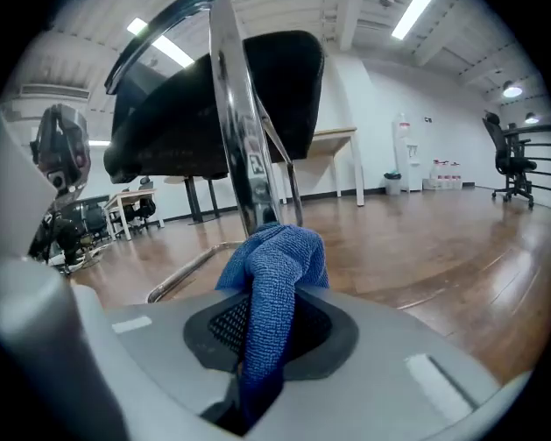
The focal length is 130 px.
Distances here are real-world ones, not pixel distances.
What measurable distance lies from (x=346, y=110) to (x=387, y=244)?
7.710ft

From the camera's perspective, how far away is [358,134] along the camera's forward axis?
1.66 metres

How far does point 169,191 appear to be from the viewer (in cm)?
258.8

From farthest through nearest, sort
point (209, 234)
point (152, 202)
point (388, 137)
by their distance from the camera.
point (152, 202) → point (388, 137) → point (209, 234)

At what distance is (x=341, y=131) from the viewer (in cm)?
101.9

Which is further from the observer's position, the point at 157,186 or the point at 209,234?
the point at 157,186

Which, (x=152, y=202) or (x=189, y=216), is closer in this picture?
(x=152, y=202)

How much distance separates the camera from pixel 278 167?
2142mm

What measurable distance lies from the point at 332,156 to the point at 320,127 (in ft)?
1.73

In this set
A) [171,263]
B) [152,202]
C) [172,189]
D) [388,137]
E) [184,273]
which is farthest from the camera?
[172,189]

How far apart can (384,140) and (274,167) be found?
193.4 cm

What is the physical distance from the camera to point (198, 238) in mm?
974

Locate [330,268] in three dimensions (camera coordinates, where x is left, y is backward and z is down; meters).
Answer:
(-0.179, -0.398, 0.157)

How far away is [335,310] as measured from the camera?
0.06 meters

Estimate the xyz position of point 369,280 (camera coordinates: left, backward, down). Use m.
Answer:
(-0.258, -0.303, 0.166)

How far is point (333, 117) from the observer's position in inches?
68.15

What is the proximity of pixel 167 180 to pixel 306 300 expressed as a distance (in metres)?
2.30

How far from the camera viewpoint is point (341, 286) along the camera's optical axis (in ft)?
1.02

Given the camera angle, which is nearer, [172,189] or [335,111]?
[335,111]

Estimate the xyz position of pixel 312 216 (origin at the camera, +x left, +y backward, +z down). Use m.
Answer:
(-0.308, -1.081, -0.029)

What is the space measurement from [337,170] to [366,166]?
0.48 meters

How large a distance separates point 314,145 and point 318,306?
5.247 feet

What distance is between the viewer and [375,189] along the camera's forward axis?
1771 mm
